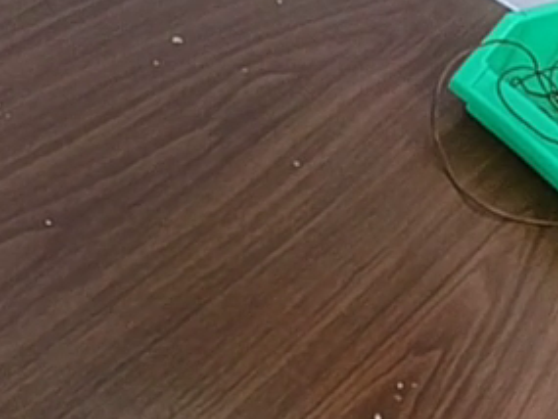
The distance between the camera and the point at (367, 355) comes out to 32 cm.
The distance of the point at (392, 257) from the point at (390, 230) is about 2 cm.
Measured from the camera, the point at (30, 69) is 40 cm away.
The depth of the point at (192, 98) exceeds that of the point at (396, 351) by 9 cm.
